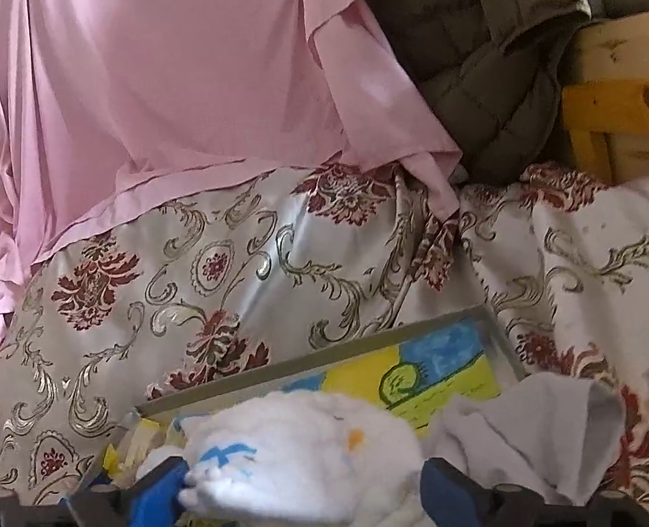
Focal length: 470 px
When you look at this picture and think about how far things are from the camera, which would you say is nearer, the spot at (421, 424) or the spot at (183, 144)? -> the spot at (421, 424)
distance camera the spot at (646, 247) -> 0.265 meters
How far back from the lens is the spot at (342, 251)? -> 0.496 meters
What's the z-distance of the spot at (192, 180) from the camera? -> 0.673 meters
